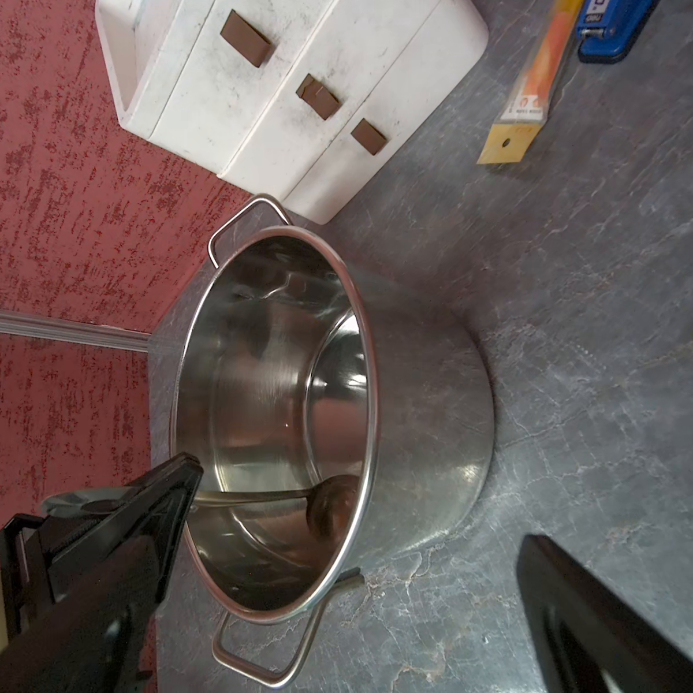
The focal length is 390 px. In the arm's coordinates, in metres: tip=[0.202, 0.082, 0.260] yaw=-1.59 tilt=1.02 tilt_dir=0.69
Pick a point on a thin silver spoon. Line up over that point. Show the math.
Thin silver spoon: at (329, 507)
Where the gripper would land: (605, 486)
Offset right in the picture ≈ -0.242 m
Offset up in the picture ≈ -0.037 m
Picture right, in the arm's axes = (cos(yaw), sin(yaw)) = (cos(-1.59), sin(-1.59)) = (-0.019, -1.000)
Picture up, in the arm's axes = (-sin(yaw), cos(yaw)) = (1.000, -0.019)
Move = offset right · picture right + offset up · picture up = -0.242 · (-0.019, -1.000) + (-0.037) · (1.000, -0.019) = (-0.032, 0.243) m
New position = tip + move = (0.202, 0.082) + (-0.032, 0.243) = (0.170, 0.325) m
Length of the move = √((-0.032)² + 0.243²) = 0.245 m
Lined up before the move (within 0.02 m)? 0.245 ≥ 0.02, so no
